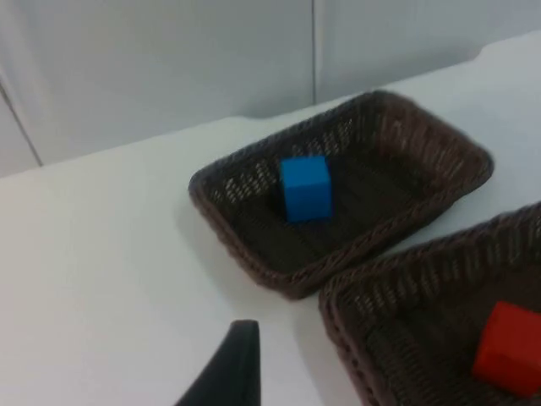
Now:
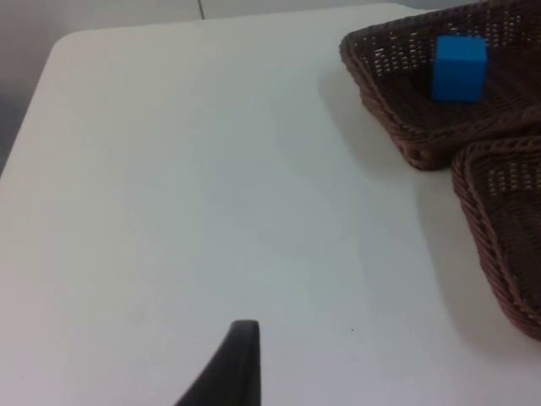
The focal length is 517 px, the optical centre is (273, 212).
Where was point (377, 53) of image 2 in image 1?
[228, 185]
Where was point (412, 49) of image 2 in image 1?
[260, 173]
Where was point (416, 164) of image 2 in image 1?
[286, 297]
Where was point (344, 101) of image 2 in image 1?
[206, 233]
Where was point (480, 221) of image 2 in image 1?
[357, 368]
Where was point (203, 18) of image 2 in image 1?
[40, 164]
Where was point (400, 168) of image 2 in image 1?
[274, 301]
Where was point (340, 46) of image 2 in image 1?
[189, 188]
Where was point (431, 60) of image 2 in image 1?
[280, 180]
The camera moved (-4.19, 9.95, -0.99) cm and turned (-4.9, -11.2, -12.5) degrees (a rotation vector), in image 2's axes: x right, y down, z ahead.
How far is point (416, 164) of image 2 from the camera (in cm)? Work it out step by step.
Same point in image 1: (286, 297)
Lens distortion: small
With the camera's turn undone = (286, 297) rotated by (4.9, 11.2, 12.5) degrees = (373, 266)
Shift in y = 266 − 164 = 102 px
Pixels from centre = 266 − 212 = 54 px
Depth = (focal length × move down − pixels from centre × move ahead) / shift = (517 × 9.95 − 54 × (-0.99)) / 102 = (5144.15 − (-53.46)) / 102 = 5197.61 / 102 = 51.0 cm
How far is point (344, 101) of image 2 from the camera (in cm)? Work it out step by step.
Same point in image 1: (206, 233)
Lens distortion: small
With the camera's turn undone = (206, 233) rotated by (4.9, 11.2, 12.5) degrees = (309, 185)
Shift in y = 185 − 101 = 84 px
Pixels from centre = 185 − 212 = -27 px
Depth = (focal length × move down − pixels from centre × move ahead) / shift = (517 × 9.95 − (-27) × (-0.99)) / 84 = (5144.15 − 26.73) / 84 = 5117.42 / 84 = 60.9 cm
